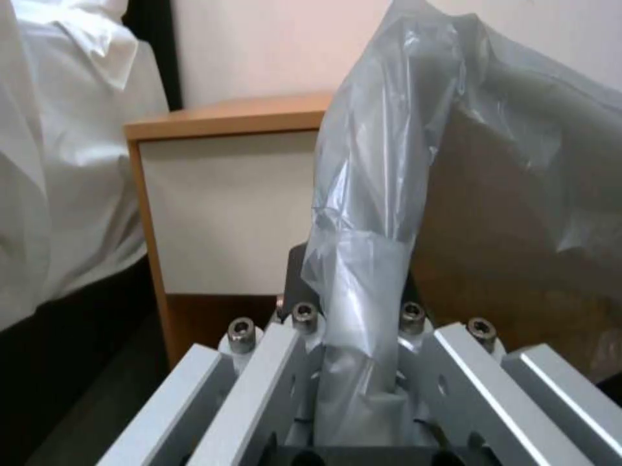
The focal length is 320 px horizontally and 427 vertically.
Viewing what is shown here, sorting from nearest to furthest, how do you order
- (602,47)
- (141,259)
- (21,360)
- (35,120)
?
1. (35,120)
2. (21,360)
3. (141,259)
4. (602,47)

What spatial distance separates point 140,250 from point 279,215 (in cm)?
25.0

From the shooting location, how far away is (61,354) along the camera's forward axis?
0.387 meters

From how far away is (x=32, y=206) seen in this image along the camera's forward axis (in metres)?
0.218

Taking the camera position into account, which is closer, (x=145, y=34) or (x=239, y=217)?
(x=239, y=217)

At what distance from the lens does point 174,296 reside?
16.40 inches

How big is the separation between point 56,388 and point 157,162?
247 millimetres

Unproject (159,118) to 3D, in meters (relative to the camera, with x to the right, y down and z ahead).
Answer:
(-0.168, -0.094, 0.350)

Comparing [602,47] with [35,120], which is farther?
[602,47]

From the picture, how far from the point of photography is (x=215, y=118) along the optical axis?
1.044 feet

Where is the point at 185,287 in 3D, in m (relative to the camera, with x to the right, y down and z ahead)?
(-0.157, 0.053, 0.397)

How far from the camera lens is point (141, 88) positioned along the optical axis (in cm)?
50.3

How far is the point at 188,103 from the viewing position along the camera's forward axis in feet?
2.229

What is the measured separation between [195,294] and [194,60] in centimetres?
42.5

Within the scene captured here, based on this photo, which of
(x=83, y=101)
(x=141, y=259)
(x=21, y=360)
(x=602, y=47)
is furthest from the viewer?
(x=602, y=47)

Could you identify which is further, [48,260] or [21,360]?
[21,360]

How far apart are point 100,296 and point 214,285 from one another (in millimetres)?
188

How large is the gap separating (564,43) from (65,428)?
891mm

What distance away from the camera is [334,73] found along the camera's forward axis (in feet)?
2.052

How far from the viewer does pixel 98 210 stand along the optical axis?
397mm

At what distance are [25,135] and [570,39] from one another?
0.767 metres

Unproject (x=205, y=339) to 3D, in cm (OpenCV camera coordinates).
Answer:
(-17.1, 13.1, 51.5)

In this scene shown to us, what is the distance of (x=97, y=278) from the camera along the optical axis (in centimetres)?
38.8
